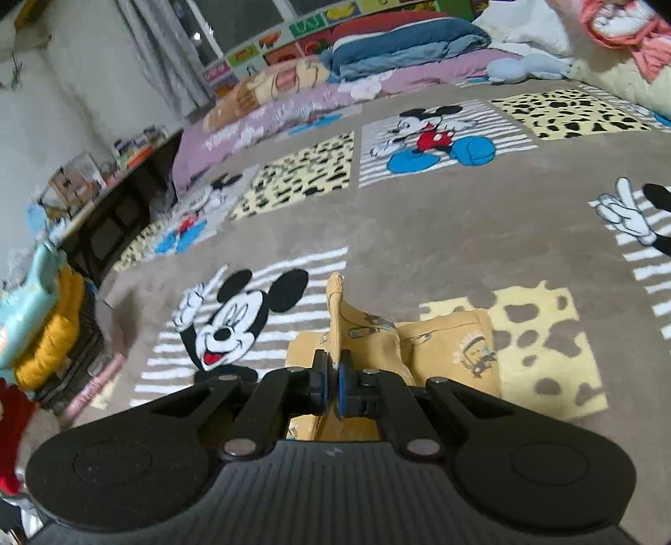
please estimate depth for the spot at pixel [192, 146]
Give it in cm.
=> Approximately 124.4 cm.
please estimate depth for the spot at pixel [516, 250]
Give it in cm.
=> Approximately 27.4 cm.
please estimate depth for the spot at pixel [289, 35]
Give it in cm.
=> Approximately 112.9 cm.
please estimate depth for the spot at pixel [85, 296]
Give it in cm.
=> Approximately 43.6 cm.
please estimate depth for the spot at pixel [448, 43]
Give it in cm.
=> Approximately 76.4 cm.
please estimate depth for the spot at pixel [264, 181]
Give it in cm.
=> Approximately 71.5 cm.
